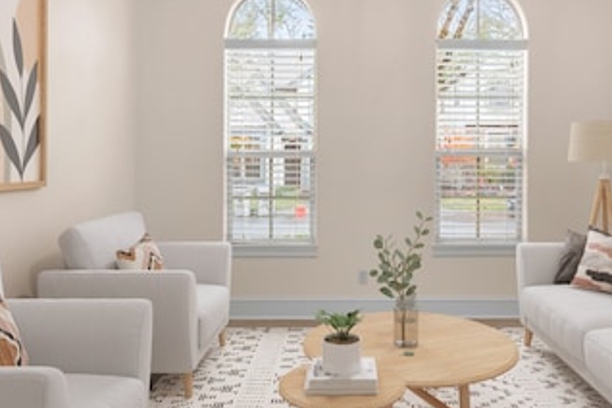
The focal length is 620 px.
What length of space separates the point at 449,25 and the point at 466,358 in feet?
11.0

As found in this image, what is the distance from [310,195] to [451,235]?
1239mm

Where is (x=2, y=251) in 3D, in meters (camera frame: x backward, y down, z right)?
(-3.31, 0.24, -1.54)

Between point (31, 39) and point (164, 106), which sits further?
point (164, 106)

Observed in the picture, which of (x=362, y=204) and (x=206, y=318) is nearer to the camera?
(x=206, y=318)

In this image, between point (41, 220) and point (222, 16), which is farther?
point (222, 16)

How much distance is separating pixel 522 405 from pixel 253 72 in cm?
336

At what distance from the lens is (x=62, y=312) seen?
258cm

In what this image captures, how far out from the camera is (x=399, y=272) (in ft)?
9.16

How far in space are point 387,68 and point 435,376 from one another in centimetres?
321

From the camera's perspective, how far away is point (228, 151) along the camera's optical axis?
531 centimetres

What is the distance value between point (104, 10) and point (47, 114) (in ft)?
4.05

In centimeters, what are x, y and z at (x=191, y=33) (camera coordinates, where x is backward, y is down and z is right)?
(-521, -142, -94)

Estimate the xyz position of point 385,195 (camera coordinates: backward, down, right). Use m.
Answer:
(-5.16, -0.08, 0.68)

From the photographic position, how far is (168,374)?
150 inches

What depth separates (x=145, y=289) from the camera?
11.1ft

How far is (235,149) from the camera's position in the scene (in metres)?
5.31

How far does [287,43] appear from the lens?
518 cm

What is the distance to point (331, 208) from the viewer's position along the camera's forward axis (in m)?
5.19

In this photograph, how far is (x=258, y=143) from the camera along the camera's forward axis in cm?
528

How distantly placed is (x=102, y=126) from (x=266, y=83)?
54.7 inches
